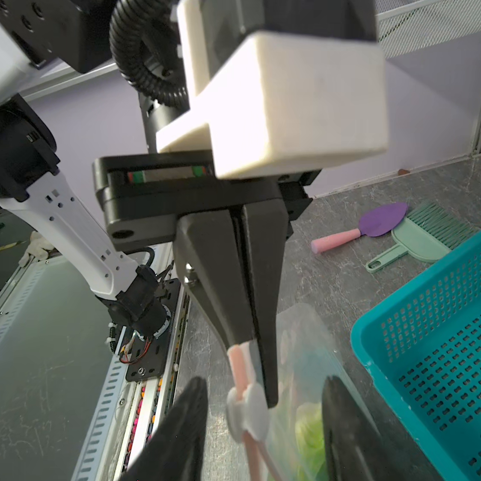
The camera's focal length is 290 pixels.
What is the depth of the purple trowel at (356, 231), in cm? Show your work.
Real span ≈ 21.1 cm
Edges: (312, 251), (407, 209)
Apparent span = sqrt((407 - 312)^2 + (251 - 209)^2) = 104 px
Depth = focal length * real span / apparent span = 290 * 21.1 / 104 = 58.8 cm
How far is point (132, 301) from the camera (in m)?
0.47
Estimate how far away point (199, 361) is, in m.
0.51
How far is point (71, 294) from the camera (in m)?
0.73
